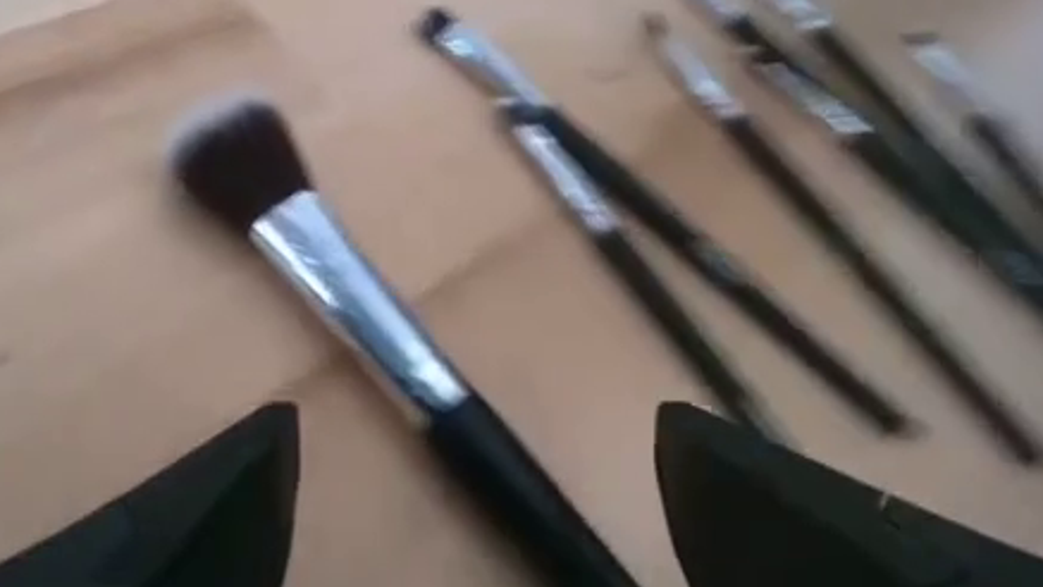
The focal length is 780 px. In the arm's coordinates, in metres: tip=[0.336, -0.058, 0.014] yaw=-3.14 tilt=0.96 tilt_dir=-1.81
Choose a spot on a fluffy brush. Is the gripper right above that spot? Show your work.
Fluffy brush: at (356, 325)
Where the gripper would land: (450, 474)
Gap right in the picture ≈ -0.017 m
Gap up in the picture ≈ 0.022 m
Picture right, in the arm's axes = (cos(yaw), sin(yaw)) = (cos(-3.14), sin(-3.14)) = (-1.000, -0.002)
Picture up, in the arm's axes = (-sin(yaw), cos(yaw)) = (0.002, -1.000)
Move = gap right × picture right + gap up × picture up = -0.017 × (-1.000, -0.002) + 0.022 × (0.002, -1.000) = (0.017, -0.022) m
Goal = tip + move = (0.336, -0.058) + (0.017, -0.022) = (0.353, -0.080) m
Length of the move = √(0.017² + (-0.022)²) = 0.028 m
Lined up (within 0.02 m)? 0.028 ≥ 0.02, so no
